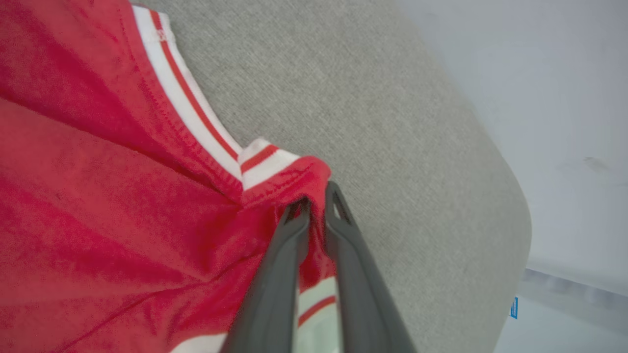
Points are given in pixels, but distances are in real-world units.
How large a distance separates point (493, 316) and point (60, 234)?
0.381 meters

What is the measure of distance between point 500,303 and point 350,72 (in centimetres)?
31.7

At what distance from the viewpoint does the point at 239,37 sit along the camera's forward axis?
13.7 cm

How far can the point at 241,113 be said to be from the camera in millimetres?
136

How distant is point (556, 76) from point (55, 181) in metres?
0.519

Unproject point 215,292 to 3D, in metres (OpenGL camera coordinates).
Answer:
(-0.049, -0.060, -0.119)

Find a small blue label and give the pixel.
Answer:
(513,308)

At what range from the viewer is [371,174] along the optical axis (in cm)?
17.9

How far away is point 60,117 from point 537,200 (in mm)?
742

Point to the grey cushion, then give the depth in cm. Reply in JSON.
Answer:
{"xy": [392, 122], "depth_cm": 19.1}

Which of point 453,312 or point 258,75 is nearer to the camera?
point 258,75

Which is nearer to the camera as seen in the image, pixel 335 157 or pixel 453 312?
pixel 335 157

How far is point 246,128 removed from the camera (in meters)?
0.137

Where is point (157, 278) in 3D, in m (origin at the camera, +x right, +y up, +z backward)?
(-0.070, -0.047, -0.106)

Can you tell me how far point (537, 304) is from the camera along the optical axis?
2.111 ft

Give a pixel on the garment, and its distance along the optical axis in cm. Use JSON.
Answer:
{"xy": [122, 186], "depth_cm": 10.1}

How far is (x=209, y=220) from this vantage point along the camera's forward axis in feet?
0.390

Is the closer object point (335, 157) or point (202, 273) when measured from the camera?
point (202, 273)

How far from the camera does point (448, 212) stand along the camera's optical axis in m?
0.222

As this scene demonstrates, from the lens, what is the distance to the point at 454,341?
228 millimetres
